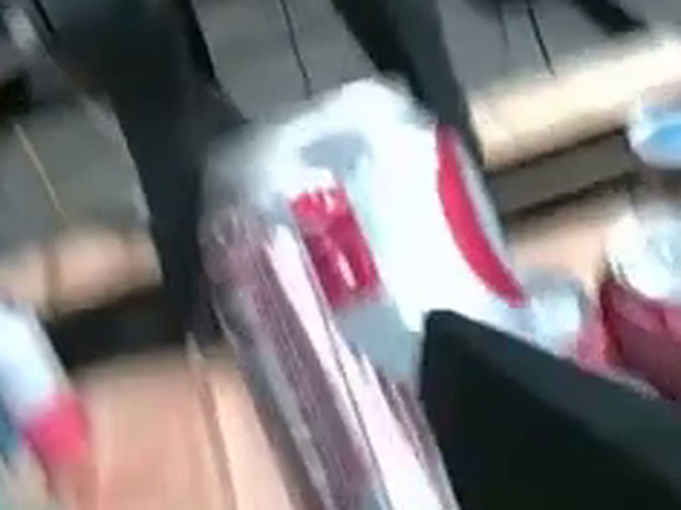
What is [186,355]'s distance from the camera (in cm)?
68.8

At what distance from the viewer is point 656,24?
2516 mm

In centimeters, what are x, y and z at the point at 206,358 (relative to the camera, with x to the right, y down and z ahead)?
(-9.8, 7.5, 68.1)

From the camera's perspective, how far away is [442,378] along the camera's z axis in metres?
0.105

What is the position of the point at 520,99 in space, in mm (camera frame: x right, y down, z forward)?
(150, -135, 847)

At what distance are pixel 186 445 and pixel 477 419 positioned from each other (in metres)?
0.547

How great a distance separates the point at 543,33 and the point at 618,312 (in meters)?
2.284

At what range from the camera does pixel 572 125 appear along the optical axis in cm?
80.2

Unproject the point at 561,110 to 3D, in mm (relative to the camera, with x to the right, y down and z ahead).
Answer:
(177, -121, 821)

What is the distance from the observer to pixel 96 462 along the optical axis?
625mm

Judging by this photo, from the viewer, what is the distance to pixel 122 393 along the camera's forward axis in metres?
0.672

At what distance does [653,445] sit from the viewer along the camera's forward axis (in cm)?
8.0

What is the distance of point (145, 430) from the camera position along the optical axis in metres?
0.640

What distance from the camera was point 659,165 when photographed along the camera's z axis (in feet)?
1.736

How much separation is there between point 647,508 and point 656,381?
34.7 centimetres
